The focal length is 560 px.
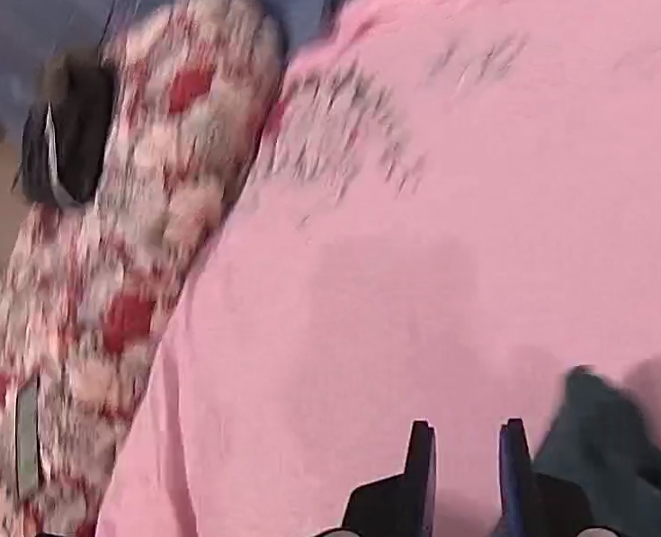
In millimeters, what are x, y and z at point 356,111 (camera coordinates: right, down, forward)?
(20, -147, 505)

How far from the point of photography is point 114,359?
57.7cm

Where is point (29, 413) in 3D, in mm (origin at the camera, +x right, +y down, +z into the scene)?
(-393, 169, 611)

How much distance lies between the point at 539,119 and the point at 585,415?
0.20m

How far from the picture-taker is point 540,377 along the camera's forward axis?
8.91 inches

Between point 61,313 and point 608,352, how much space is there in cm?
59.8

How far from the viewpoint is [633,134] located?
0.810 feet

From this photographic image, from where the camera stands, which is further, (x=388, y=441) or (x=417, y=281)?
(x=417, y=281)

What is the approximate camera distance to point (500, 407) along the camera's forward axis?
0.23 meters

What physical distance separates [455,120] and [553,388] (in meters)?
0.22

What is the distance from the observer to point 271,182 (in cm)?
57.8

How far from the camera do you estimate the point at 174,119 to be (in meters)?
0.62

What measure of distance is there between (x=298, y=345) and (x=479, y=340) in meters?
0.16

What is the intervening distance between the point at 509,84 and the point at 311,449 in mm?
270

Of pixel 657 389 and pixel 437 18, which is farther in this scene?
pixel 437 18

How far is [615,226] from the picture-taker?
0.760 feet

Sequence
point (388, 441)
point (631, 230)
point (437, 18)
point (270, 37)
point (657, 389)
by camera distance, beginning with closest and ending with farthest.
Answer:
point (657, 389), point (631, 230), point (388, 441), point (437, 18), point (270, 37)

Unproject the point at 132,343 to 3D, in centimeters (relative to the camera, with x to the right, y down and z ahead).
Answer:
(-22.4, 7.8, 58.7)

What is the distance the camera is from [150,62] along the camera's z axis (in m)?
0.65

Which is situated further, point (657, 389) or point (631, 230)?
point (631, 230)

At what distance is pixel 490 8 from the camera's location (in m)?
0.41

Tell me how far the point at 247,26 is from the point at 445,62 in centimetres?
32.8

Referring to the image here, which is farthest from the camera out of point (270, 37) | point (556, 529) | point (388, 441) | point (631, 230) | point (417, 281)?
point (270, 37)
